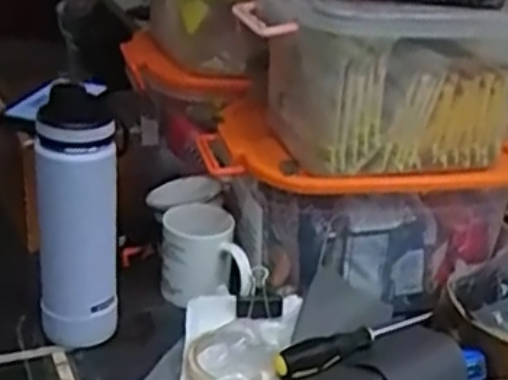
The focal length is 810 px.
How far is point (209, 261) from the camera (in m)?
0.871
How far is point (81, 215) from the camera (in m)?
0.759
